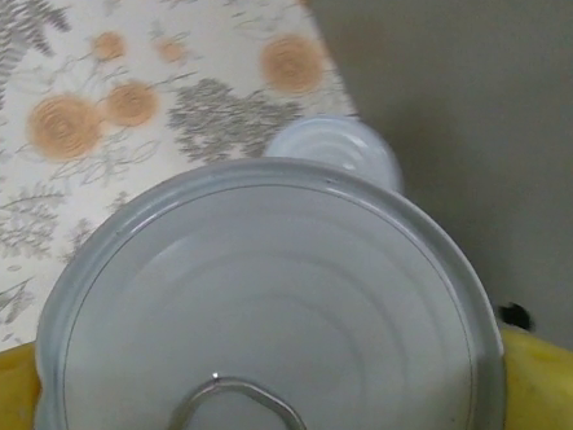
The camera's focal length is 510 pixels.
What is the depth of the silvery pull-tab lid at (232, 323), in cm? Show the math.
Actual span ≈ 7.1 cm
Edges: (40, 323), (494, 323)
Span in the image = 494 − 40 = 454 px
Depth = focal length × actual span / span in the image = 510 × 7.1 / 454 = 8.0 cm
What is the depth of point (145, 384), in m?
0.08
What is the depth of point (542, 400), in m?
0.07
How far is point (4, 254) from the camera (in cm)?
27.6
